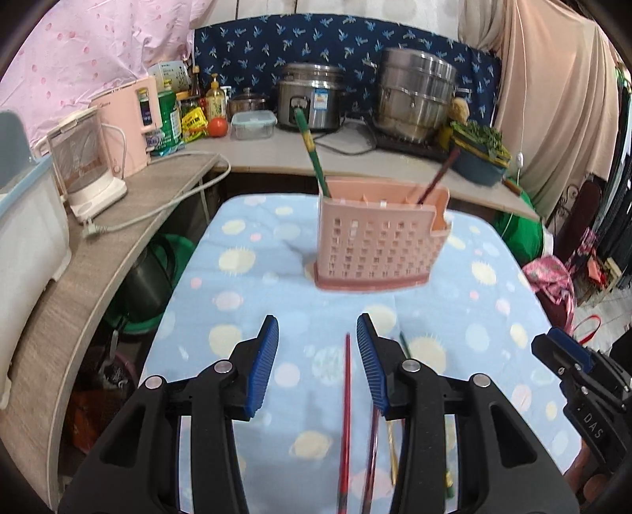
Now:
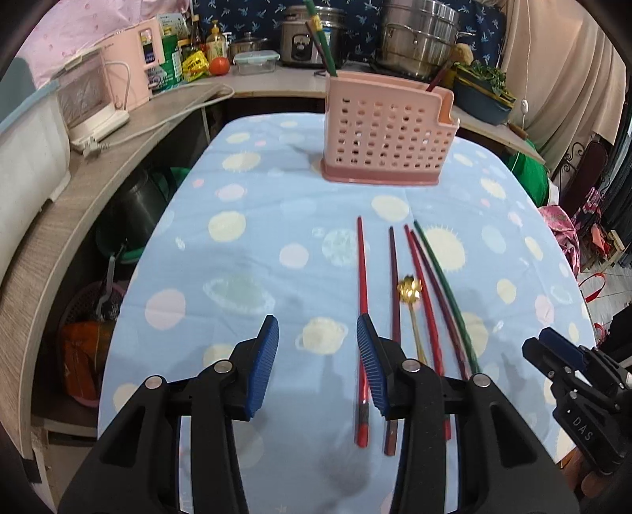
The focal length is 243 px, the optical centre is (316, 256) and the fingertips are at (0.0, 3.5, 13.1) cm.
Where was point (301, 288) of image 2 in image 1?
[293, 405]
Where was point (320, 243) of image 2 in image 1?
[311, 362]
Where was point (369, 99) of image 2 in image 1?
[361, 219]
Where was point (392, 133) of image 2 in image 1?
[384, 248]
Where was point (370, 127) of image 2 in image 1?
[362, 244]
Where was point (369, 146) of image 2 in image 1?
[360, 260]
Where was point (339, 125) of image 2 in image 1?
[331, 242]
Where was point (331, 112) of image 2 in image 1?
[323, 232]
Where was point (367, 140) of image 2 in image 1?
[359, 255]
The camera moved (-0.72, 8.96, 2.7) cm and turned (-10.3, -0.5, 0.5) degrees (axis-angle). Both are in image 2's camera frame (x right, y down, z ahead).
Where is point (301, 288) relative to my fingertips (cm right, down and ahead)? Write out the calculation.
In image 1: (293, 405)
Lens distortion: too large to triangulate
Estimated depth: about 22.7 cm
Right of the camera = (x - centre x) * depth / focal length = (301 - 316) * 22.7 / 243 = -1.4 cm
Down from the camera = (y - centre y) * depth / focal length = (288 - 256) * 22.7 / 243 = 3.0 cm
From the fingertips = (right, down, depth) - fingertips = (-1.4, 3.0, 22.7) - (0.0, 3.5, 13.1) = (-1.4, -0.5, 9.6) cm
Would closing now pinch that exact spot? no
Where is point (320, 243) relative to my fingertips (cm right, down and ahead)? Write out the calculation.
In image 1: (311, 362)
Lens distortion: too large to triangulate
Estimated depth: about 26.0 cm
Right of the camera = (x - centre x) * depth / focal length = (320 - 316) * 26.0 / 243 = 0.4 cm
Down from the camera = (y - centre y) * depth / focal length = (243 - 256) * 26.0 / 243 = -1.4 cm
From the fingertips = (right, down, depth) - fingertips = (0.4, -1.4, 26.0) - (0.0, 3.5, 13.1) = (0.4, -4.9, 12.9) cm
Would closing now pinch that exact spot? no
